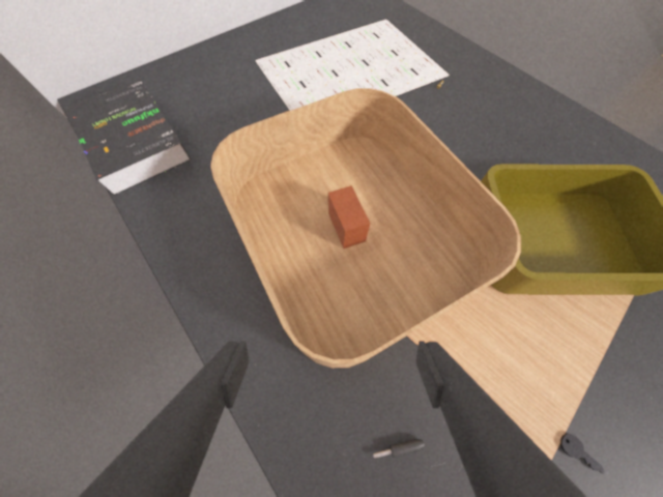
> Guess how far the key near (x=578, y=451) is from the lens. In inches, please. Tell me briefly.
Roughly 10.5 inches.
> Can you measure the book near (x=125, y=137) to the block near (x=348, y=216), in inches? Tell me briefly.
Somewhere around 13.7 inches.
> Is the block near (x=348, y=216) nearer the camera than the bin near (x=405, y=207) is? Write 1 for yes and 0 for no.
1
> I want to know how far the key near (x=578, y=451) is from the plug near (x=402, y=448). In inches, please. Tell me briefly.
About 6.7 inches, straight-line.
